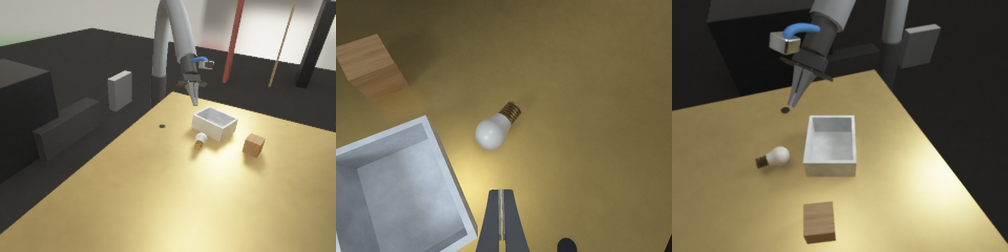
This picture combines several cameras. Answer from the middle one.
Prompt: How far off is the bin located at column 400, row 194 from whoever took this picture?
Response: 21.5 centimetres

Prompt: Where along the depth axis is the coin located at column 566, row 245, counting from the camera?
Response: 22.2 centimetres

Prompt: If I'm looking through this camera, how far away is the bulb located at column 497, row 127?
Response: 22.2 centimetres

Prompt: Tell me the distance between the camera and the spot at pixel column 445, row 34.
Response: 31.1 centimetres

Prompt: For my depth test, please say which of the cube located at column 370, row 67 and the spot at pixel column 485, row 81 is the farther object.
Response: the spot at pixel column 485, row 81

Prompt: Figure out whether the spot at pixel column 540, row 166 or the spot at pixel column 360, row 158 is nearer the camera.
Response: the spot at pixel column 360, row 158

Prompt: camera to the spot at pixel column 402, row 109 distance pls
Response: 25.4 centimetres

